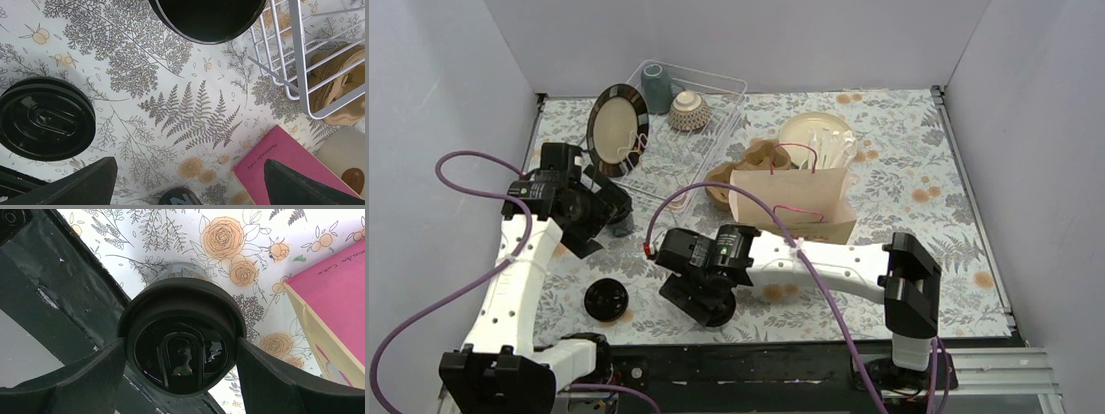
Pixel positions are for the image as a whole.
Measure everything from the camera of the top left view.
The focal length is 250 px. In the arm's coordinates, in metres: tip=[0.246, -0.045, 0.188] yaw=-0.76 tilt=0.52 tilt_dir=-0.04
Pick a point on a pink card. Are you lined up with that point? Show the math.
Pink card: pixel (274, 149)
Going straight down, the gripper lands at: (131, 75)
Gap right in the picture ≈ 0.196 m
Gap up in the picture ≈ -0.129 m
Picture right, in the arm's axes = (cos(yaw), sin(yaw)) = (cos(-0.76), sin(-0.76)) = (0.725, -0.689)
Picture up, in the arm's axes = (-sin(yaw), cos(yaw)) = (0.689, 0.725)
Move = gap right * picture right + gap up * picture up = 0.196 * (0.725, -0.689) + (-0.129) * (0.689, 0.725) = (0.053, -0.229) m
New position = tip + move = (0.246, -0.045) + (0.053, -0.229) = (0.299, -0.274) m
Length of the move = sqrt(0.053^2 + (-0.229)^2) = 0.235 m
Lined up (within 0.02 m)? 0.235 >= 0.02, so no
